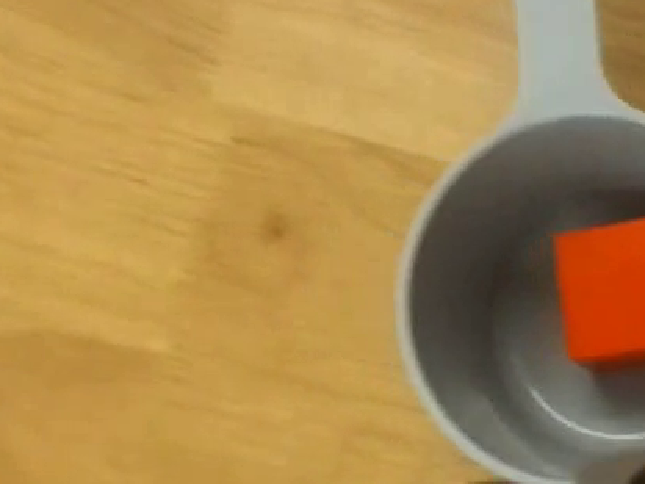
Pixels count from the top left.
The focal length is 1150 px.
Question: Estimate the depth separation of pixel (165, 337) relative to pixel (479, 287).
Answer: Approx. 0.058 m

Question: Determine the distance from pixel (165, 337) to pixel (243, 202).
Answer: Approx. 0.045 m

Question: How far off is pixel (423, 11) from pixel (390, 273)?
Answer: Approx. 0.078 m

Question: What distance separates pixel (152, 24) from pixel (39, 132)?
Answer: Approx. 0.048 m

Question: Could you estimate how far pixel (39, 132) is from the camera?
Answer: Approx. 0.385 m

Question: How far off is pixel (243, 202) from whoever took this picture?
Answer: Approx. 0.353 m

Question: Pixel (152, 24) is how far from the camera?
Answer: Approx. 0.377 m

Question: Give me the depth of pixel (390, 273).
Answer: Approx. 0.330 m

